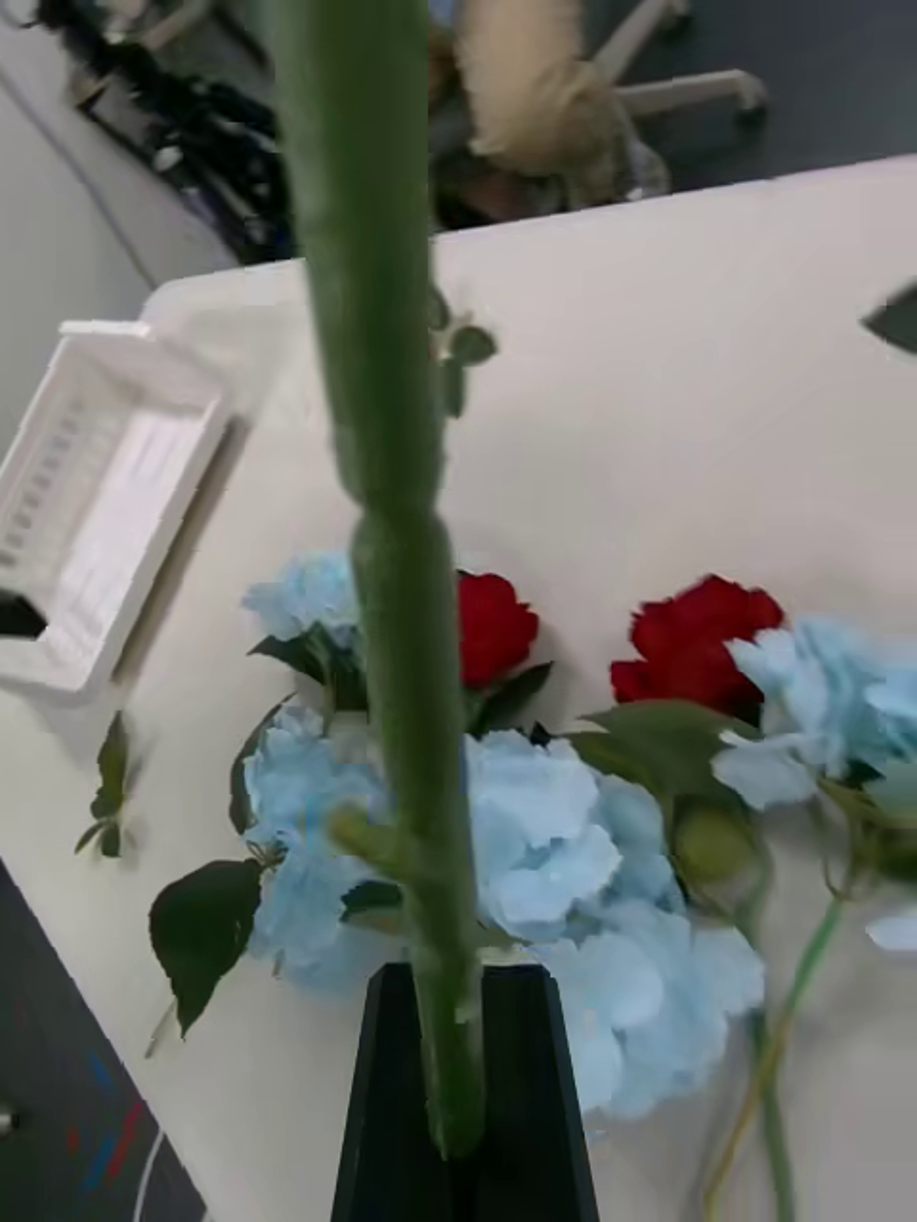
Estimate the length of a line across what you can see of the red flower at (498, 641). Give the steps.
True size ≈ 6.0 cm
Endpoints: (498, 575), (498, 678)
Size in the image = 678 - 575 = 103 px
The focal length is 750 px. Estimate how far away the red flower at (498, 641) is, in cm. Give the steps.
Distance from the camera = focal length · true size / size in the image = 750 · 6.0 / 103 = 43.7 cm
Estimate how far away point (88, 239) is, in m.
2.215
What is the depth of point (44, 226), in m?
2.127
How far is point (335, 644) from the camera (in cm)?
44.2
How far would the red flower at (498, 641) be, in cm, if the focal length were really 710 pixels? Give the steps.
Distance from the camera = focal length · true size / size in the image = 710 · 6.0 / 103 = 41.4 cm
